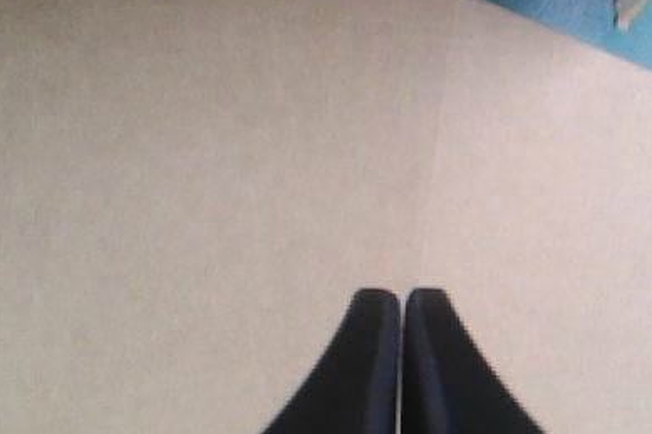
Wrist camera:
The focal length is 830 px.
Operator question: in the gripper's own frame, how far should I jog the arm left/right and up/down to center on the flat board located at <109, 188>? 106 mm to the left; 55 mm down
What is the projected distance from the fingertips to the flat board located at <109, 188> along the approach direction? 176 mm
